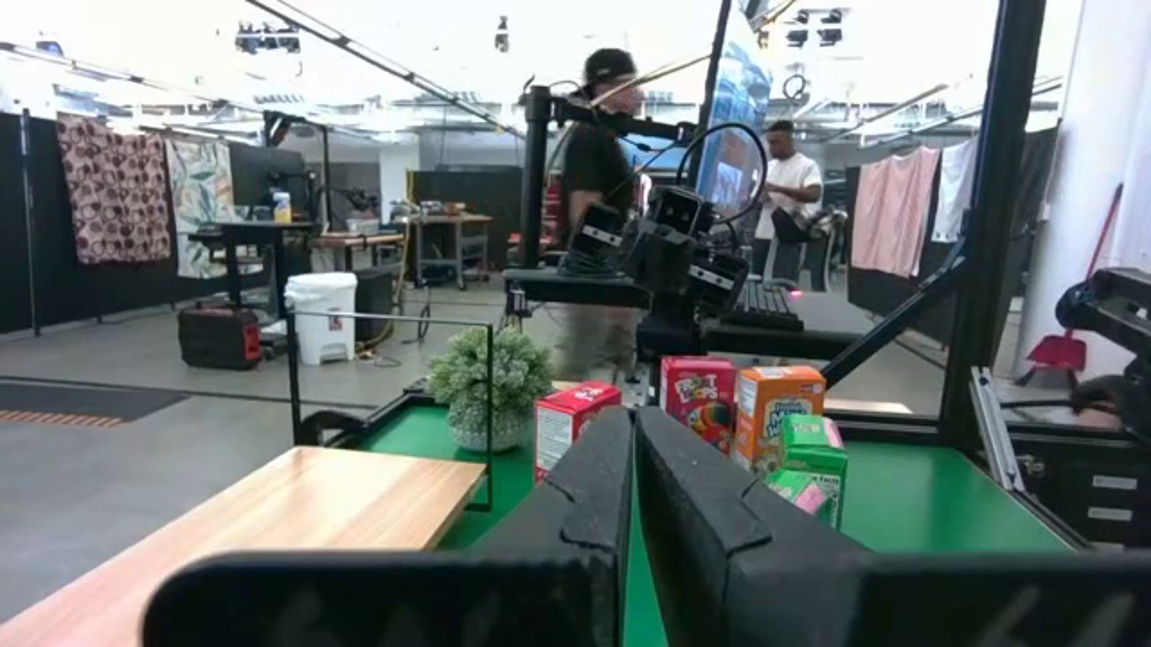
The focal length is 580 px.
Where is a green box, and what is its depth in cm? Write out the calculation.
Position in the image: (813, 452)
Endpoints: (781, 466), (845, 473)
Size in pixels = sqrt((845 - 781)^2 + (473 - 466)^2) = 64 px
Actual size: about 4.2 cm
Depth = focal length * actual size / size in pixels = 580 * 4.2 / 64 = 38.1 cm
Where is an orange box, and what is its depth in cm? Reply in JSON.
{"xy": [781, 389], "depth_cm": 57.3}
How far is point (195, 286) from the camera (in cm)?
558.0
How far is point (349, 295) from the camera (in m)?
4.01
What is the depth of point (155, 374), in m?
3.61
